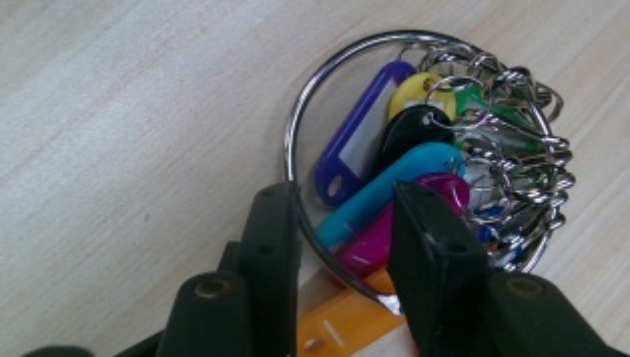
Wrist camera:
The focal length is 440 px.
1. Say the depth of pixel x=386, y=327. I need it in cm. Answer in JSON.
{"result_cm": 13.0}
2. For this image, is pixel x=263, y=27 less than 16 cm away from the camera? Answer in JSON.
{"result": true}
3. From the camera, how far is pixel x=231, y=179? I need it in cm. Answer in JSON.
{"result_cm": 12.4}
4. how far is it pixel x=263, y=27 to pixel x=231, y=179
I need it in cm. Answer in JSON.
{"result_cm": 4.5}
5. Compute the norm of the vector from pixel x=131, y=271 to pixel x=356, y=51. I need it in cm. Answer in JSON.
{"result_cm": 9.1}
